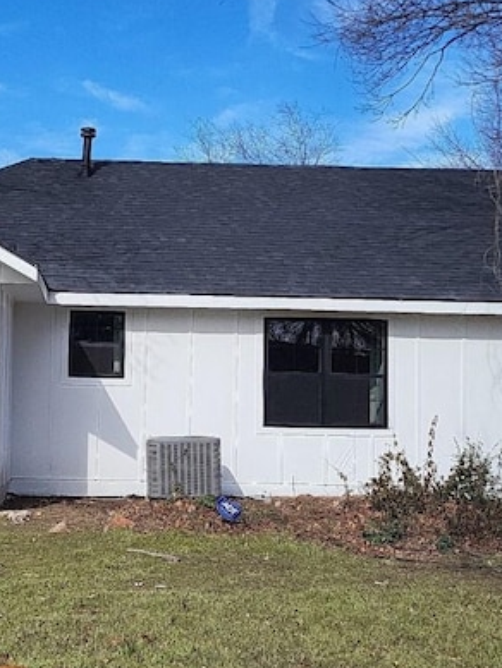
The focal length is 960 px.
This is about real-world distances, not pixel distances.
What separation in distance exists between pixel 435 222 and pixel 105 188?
5.44 meters

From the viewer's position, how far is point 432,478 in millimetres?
11858

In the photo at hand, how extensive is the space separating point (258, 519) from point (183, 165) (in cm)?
817

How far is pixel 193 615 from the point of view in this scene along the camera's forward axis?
6903 mm

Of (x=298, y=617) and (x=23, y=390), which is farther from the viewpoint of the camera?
(x=23, y=390)

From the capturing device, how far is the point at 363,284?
13.2 meters

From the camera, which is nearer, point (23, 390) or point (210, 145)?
point (23, 390)

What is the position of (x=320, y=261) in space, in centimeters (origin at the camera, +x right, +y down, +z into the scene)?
(96, -102, 1382)

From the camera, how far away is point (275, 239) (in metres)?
14.5

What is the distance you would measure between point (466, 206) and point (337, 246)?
3268 mm

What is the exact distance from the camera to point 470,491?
1131 cm

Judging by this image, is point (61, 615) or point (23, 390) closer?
point (61, 615)

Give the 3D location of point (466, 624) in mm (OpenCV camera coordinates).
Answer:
(1526, 2085, 7072)

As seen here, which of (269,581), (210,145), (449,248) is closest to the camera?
(269,581)

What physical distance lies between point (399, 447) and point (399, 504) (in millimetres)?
2080

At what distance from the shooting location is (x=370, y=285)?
43.3ft

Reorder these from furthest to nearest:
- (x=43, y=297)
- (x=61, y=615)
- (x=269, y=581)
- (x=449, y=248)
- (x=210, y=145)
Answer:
(x=210, y=145) → (x=449, y=248) → (x=43, y=297) → (x=269, y=581) → (x=61, y=615)

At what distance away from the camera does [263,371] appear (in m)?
13.1

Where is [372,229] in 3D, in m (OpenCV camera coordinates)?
(1.85, -1.62, 15.29)

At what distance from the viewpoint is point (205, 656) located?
5.89m

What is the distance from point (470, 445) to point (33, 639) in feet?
27.9

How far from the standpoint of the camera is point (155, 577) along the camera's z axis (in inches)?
323

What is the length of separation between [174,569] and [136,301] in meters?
4.65
